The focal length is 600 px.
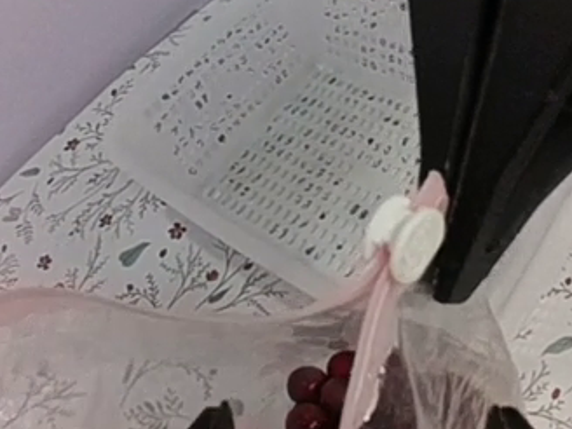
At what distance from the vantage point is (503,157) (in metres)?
0.112

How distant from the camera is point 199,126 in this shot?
20.36 inches

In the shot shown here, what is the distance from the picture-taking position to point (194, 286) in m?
0.486

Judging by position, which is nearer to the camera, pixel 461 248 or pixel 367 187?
pixel 461 248

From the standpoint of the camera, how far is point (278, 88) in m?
0.560

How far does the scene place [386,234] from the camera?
0.365 ft

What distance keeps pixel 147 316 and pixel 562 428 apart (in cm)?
32.5

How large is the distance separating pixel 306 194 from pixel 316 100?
0.108m

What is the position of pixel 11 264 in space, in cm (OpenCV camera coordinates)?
(-27.4, 5.5, 55.3)

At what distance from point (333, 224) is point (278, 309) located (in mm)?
84

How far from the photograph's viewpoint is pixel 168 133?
49.4 centimetres

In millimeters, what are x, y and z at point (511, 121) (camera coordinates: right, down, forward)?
(44, -18, 108)

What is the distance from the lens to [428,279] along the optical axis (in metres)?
0.128

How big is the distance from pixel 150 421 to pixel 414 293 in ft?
1.181

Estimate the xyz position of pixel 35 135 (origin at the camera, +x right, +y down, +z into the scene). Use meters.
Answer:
(-0.288, -0.083, 0.639)

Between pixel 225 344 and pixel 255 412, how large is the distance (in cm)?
6.2

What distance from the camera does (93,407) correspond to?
447mm

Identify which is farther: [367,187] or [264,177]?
[264,177]

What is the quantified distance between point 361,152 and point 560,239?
18.6 centimetres

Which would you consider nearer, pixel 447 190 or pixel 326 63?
pixel 447 190

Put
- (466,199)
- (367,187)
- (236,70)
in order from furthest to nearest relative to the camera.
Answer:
(236,70) → (367,187) → (466,199)

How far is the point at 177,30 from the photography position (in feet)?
2.290

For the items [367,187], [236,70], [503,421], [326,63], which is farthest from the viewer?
[326,63]
